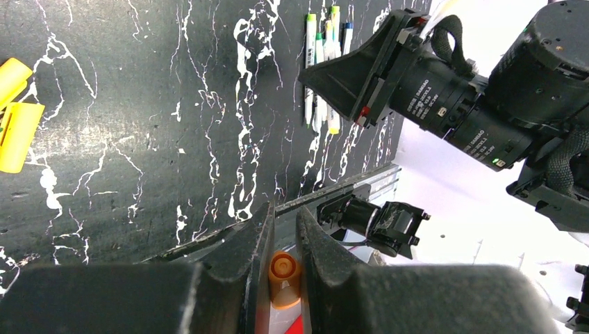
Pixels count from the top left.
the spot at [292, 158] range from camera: 40.1 centimetres
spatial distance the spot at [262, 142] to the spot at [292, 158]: 6.9 centimetres
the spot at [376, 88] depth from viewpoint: 26.2 centimetres
